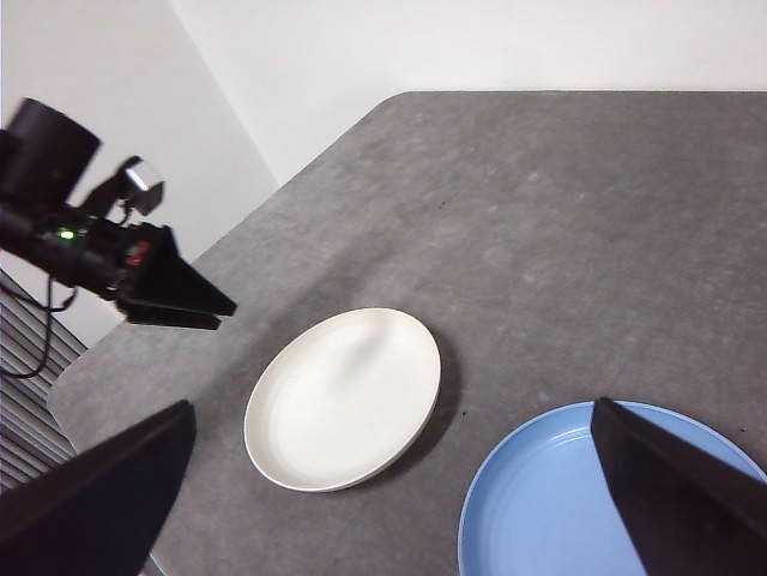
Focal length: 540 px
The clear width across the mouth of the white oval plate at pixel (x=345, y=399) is 19cm.
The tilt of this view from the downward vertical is 51°.
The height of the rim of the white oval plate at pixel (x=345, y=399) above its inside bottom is 2cm.
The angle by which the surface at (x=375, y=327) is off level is 30°.
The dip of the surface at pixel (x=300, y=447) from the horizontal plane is 3°.
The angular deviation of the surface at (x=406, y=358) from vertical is 72°.
